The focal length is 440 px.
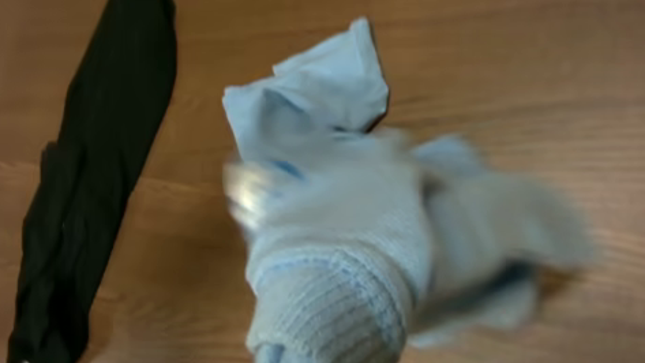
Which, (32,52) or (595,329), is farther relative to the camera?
(32,52)

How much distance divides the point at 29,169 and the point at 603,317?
0.85 meters

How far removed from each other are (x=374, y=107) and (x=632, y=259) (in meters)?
0.28

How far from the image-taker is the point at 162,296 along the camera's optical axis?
57.1 centimetres

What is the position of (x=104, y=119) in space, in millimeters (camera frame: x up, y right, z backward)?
(96, -337, -685)

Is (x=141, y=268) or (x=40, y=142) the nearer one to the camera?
(x=141, y=268)

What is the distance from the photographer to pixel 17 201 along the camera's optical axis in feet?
2.49

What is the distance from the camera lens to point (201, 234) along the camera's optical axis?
1.850 feet

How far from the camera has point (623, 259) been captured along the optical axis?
36.0cm

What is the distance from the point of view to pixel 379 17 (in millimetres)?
517

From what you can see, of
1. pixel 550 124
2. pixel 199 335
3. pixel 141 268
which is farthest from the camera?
pixel 141 268

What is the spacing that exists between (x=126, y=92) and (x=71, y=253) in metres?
0.25

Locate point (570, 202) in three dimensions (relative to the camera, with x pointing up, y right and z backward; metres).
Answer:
(-0.019, 0.220, -0.387)

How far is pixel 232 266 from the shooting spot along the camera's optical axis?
1.745 feet

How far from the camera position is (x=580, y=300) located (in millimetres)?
368

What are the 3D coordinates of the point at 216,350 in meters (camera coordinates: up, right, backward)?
(-0.198, -0.124, -0.517)

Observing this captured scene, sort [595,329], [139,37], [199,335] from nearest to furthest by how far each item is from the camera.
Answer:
[595,329] < [199,335] < [139,37]

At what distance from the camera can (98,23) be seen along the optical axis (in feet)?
2.48

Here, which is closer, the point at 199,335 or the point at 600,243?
the point at 600,243

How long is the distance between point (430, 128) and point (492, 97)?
0.07 m

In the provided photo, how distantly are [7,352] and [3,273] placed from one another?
0.14 m

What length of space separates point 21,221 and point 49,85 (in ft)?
0.80

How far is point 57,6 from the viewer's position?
83.7cm
